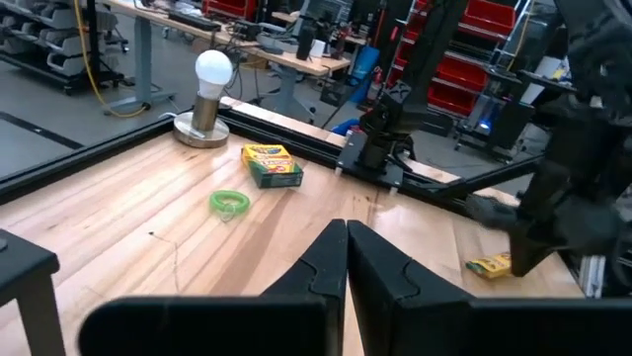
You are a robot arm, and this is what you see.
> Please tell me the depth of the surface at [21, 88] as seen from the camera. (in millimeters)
2338 mm
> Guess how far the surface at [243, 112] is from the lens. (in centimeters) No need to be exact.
69 cm
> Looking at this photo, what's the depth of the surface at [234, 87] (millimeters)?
3339 mm
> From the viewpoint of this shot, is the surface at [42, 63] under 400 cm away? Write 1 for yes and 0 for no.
1
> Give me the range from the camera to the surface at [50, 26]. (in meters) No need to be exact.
2.21 m
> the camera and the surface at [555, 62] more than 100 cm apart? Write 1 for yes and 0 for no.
1
